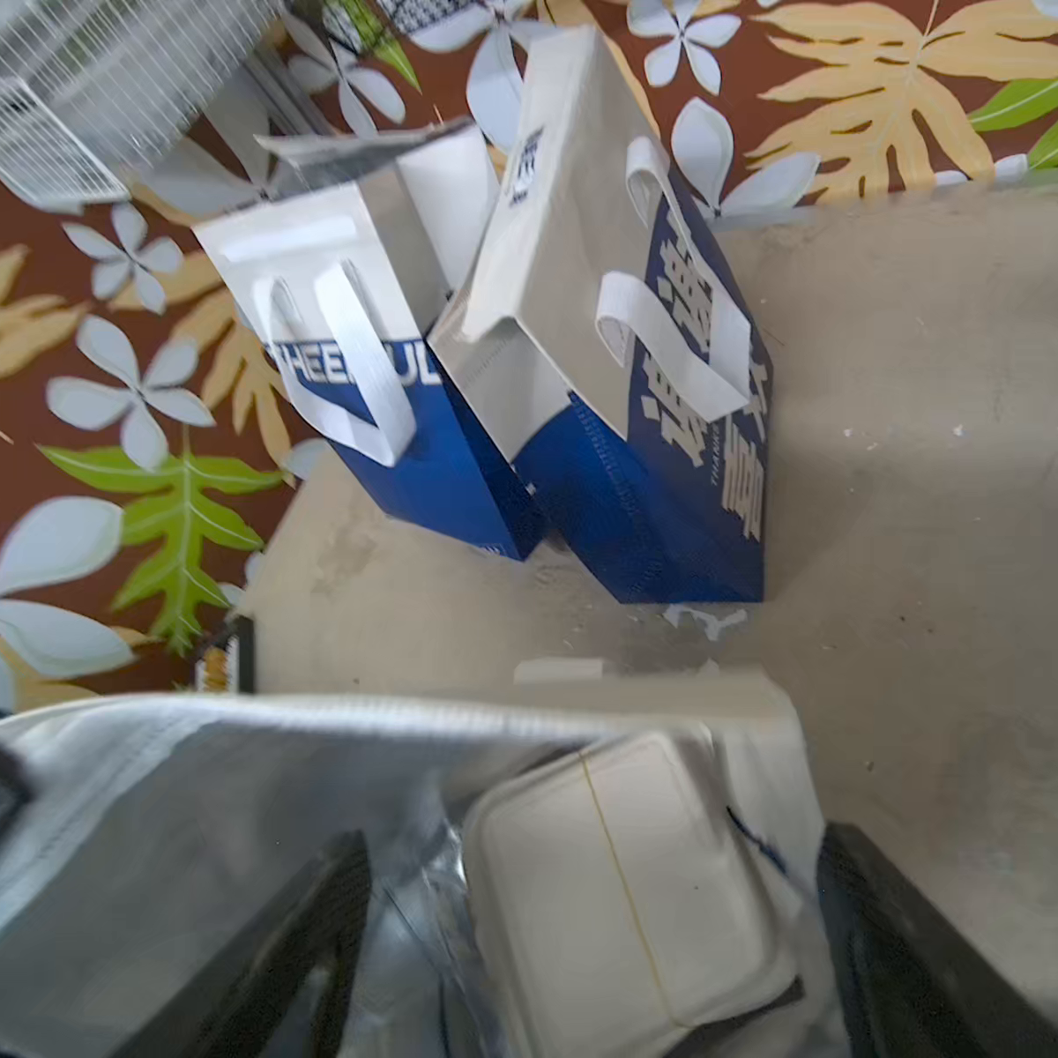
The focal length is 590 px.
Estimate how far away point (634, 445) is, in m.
0.280
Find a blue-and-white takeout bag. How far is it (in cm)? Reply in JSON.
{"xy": [594, 339], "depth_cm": 26.5}
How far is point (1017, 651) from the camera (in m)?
0.342
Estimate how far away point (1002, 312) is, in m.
0.441
